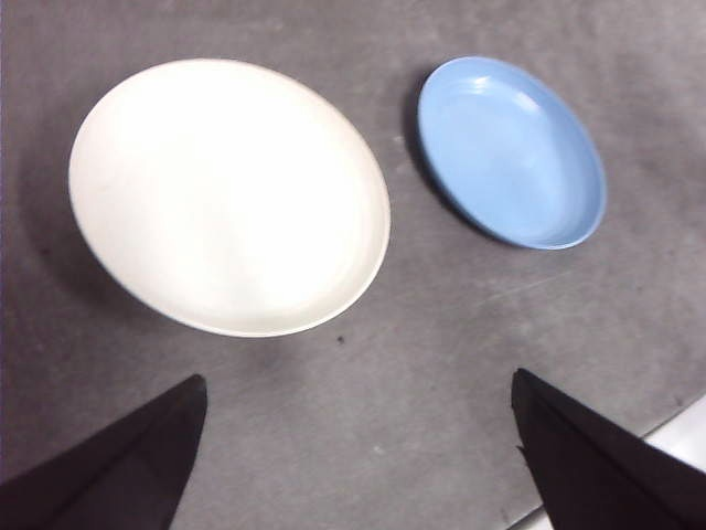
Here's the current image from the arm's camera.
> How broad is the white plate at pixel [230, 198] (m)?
Around 0.201 m
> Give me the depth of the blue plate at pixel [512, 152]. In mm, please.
Around 477 mm
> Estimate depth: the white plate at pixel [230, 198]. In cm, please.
Around 34.2 cm
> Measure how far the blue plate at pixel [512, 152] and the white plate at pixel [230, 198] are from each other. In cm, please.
Around 27.6 cm
